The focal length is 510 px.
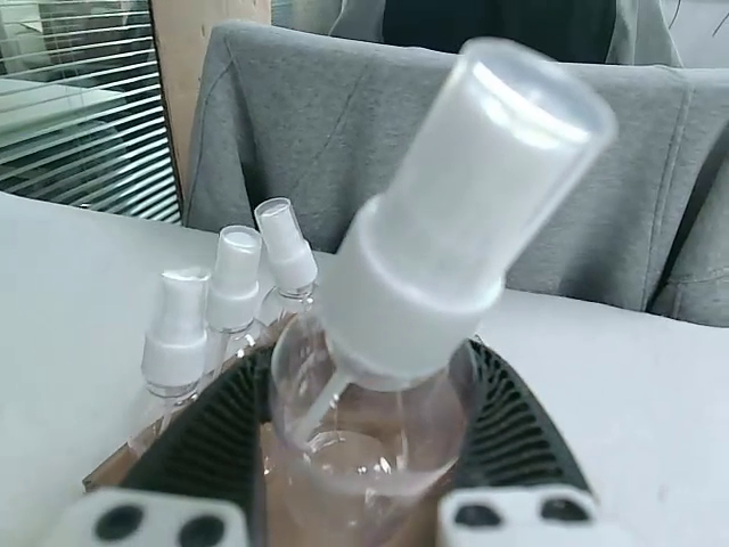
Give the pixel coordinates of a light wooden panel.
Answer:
(193, 68)

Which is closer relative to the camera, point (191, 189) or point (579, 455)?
point (579, 455)

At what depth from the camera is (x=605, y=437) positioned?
1.107 feet

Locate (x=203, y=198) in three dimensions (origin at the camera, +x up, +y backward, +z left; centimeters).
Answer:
(7.5, -51.2, 17.3)

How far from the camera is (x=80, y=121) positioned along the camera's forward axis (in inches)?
36.87

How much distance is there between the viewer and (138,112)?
1.06 m

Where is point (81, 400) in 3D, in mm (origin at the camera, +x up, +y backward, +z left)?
(-81, -328, 188)

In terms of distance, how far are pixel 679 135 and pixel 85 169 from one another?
0.95 m

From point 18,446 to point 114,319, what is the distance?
125 mm

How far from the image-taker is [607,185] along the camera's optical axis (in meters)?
0.39

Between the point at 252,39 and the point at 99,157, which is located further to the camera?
the point at 99,157

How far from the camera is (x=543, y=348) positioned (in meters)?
0.41

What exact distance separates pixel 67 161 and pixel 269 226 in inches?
33.60

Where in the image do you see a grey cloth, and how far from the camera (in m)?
(285,125), 0.447 m

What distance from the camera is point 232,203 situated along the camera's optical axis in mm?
508

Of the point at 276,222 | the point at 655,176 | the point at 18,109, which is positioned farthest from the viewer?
the point at 18,109

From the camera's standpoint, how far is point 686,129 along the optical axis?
1.201 ft

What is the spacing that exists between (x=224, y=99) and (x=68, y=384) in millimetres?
266

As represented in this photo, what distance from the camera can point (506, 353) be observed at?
40.1 centimetres
